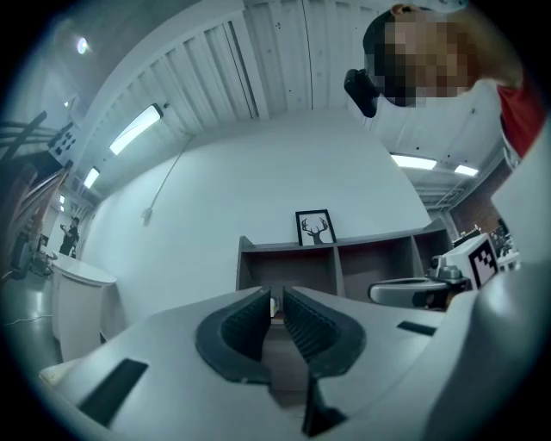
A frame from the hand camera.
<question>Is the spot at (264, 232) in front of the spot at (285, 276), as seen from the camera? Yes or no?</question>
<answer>No</answer>
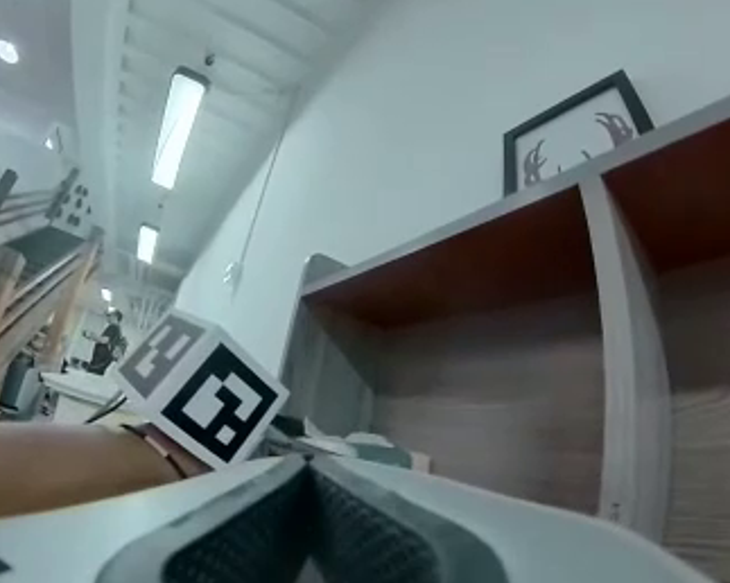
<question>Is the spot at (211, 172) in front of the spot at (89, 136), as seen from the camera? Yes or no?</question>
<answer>No</answer>
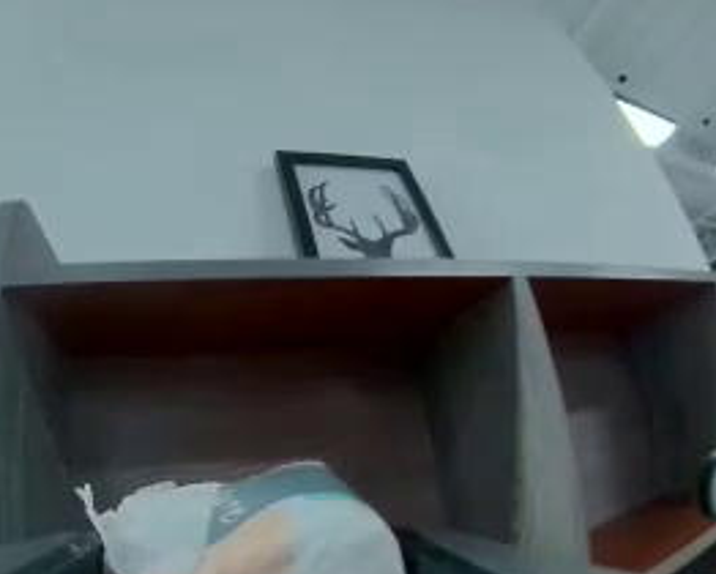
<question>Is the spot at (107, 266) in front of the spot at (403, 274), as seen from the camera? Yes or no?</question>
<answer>Yes</answer>
